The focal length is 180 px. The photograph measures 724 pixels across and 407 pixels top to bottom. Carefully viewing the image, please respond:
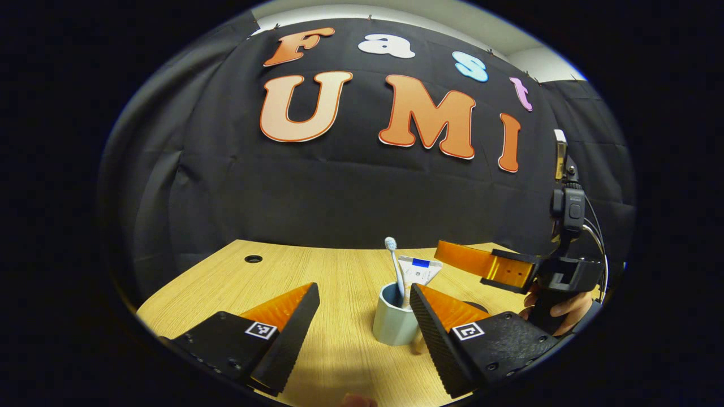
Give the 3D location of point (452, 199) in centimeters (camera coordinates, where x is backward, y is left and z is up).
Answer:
(-62.1, -34.0, 3.1)

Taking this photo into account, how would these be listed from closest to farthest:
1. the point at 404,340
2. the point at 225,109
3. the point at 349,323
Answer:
the point at 404,340 → the point at 349,323 → the point at 225,109

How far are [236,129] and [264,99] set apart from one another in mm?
162

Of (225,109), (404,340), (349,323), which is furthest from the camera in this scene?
(225,109)

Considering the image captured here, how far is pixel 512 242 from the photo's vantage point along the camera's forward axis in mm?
734

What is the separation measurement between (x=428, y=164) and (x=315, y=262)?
0.514 meters

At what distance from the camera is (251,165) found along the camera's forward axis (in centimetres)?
52.9

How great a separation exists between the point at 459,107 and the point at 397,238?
627 millimetres

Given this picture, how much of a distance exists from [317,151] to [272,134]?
174 mm

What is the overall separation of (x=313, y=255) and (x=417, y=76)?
82.0cm

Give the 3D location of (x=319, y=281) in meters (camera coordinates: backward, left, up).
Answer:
(-0.404, 0.104, -0.209)

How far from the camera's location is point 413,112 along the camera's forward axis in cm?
51.2

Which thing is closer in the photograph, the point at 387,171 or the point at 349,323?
the point at 349,323

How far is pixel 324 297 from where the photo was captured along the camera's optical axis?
0.339 metres

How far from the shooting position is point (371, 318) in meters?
0.280

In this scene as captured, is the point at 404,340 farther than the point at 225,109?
No

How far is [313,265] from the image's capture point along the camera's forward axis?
1.606ft

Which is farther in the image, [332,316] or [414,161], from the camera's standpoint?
[414,161]

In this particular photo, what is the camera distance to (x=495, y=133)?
0.561 meters

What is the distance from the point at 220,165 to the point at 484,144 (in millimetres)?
1035

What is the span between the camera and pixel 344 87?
47.7 cm

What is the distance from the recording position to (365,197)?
0.589m

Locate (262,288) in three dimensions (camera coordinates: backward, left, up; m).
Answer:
(-0.328, 0.227, -0.209)
